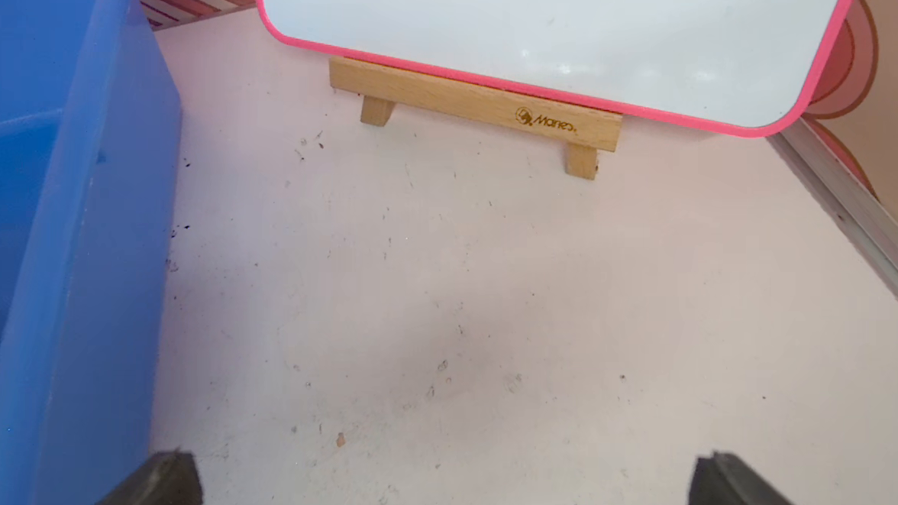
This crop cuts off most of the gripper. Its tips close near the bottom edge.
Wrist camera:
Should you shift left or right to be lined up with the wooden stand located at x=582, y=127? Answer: right
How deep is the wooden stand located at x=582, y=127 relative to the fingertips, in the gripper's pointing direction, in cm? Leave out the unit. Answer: 22.7
